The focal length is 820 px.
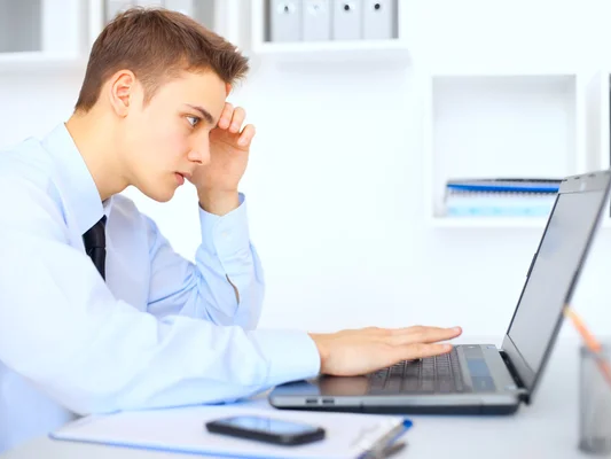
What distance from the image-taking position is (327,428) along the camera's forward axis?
0.91 meters

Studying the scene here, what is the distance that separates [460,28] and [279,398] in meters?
1.60

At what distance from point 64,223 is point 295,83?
126 cm

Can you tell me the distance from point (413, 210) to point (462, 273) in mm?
233

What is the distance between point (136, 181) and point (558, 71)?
1.16 metres

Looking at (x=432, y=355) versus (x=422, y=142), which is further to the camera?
(x=422, y=142)

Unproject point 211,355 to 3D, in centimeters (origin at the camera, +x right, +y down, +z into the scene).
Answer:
(-12, 16, 105)

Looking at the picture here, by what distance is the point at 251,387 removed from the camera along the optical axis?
3.57 ft

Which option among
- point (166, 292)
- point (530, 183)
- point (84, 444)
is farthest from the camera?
point (530, 183)

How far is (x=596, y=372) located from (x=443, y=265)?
64.0 inches

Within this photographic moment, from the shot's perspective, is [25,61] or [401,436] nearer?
[401,436]

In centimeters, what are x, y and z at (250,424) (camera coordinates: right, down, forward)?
(-6, 21, 89)

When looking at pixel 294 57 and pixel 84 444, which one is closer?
pixel 84 444

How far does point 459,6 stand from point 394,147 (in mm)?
442

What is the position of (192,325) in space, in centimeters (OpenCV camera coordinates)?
(-15, 13, 108)

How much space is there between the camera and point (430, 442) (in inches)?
35.2

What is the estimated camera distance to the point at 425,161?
2.11m

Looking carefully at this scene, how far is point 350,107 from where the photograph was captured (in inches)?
94.2

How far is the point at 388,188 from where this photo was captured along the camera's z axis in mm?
2393

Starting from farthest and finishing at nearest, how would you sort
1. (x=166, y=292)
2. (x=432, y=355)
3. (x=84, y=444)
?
(x=166, y=292) > (x=432, y=355) > (x=84, y=444)

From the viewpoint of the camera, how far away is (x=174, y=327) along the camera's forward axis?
1.06 m

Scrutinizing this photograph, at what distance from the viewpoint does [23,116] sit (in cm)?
251

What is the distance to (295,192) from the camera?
243 centimetres
